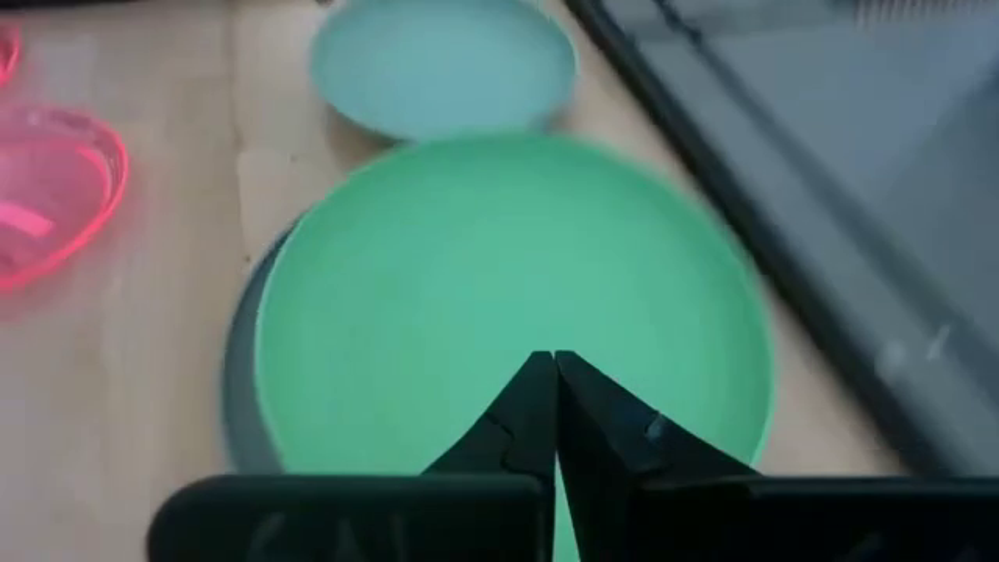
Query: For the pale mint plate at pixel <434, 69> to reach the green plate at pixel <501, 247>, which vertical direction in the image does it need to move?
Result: down
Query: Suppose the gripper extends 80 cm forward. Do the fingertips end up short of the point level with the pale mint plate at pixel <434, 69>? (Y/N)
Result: N
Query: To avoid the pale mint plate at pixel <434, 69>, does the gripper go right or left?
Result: right
